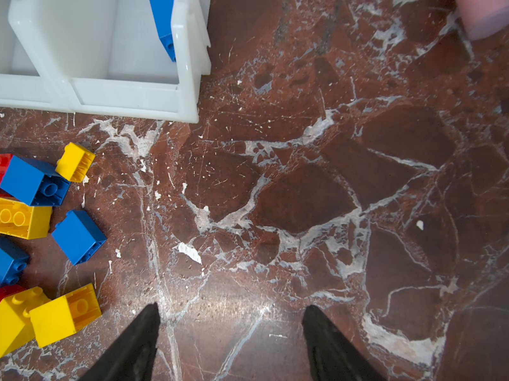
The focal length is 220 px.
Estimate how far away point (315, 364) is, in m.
0.082
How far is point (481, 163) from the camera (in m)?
0.178
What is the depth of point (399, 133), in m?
0.188
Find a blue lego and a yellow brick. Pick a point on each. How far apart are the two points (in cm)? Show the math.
Blue lego: pixel (78, 236), depth ≈ 20.6 cm
Yellow brick: pixel (61, 318), depth ≈ 18.7 cm
Gap in the image plane ≈ 6.3 cm
Depth gap = 20.6 − 18.7 = 1.9 cm
Distance = √(gap in the image plane² + depth gap²) = √(6.3² + 1.9²) = 6.6 cm
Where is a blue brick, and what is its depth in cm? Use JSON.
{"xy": [1, 262], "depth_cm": 21.6}
